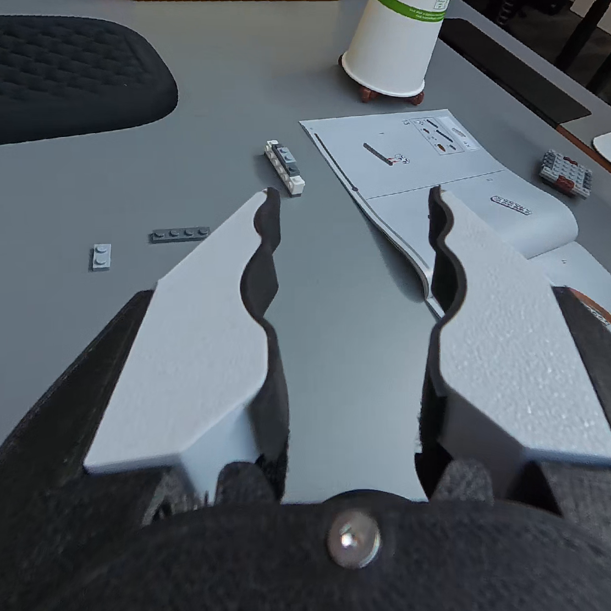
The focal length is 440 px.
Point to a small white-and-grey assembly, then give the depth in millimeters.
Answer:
(285, 166), 302 millimeters

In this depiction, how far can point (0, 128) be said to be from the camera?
0.278 metres

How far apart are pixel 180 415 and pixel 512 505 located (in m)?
0.048

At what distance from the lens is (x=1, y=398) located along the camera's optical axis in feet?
0.698

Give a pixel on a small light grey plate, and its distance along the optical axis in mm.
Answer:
(101, 257), 252 mm

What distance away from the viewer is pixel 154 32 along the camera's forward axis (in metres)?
0.387

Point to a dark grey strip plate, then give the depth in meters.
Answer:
(180,234), 0.272 meters

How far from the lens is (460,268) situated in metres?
0.094

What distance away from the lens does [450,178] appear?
14.24 inches

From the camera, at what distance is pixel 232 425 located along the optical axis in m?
0.073

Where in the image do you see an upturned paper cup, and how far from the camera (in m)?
(398, 22), 0.341 m

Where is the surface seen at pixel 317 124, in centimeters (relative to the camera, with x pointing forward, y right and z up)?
(36.5, 1.2, 16.2)

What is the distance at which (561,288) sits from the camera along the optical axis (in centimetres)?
8.6

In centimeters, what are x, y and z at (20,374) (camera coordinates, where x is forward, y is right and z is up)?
(21.9, -12.1, -2.5)

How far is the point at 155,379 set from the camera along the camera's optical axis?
0.263 feet

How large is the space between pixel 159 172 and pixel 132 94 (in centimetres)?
6.5

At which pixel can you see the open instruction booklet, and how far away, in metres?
[409, 159], 0.366 metres
